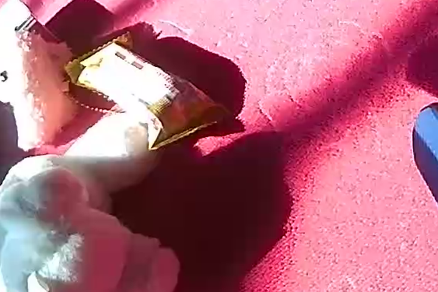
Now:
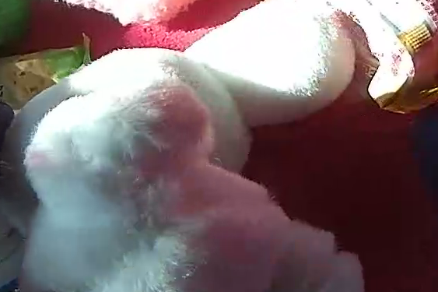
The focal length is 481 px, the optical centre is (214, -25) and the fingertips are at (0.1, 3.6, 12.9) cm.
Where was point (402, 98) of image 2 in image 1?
[164, 143]
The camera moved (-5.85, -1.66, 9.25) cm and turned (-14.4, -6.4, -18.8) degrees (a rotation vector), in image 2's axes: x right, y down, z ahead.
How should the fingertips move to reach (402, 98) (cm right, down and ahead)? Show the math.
In image 1: (164, 143)
Lens distortion: too large to triangulate
Depth ≈ 11.0 cm
Right of the camera ≈ 4.7 cm
Down from the camera ≈ 3.1 cm
Offset = (right, down, depth) − fingertips = (4.7, 3.1, 11.0) − (0.1, 3.6, 12.9) = (4.6, -0.5, -1.9) cm
Between the fingers? maybe
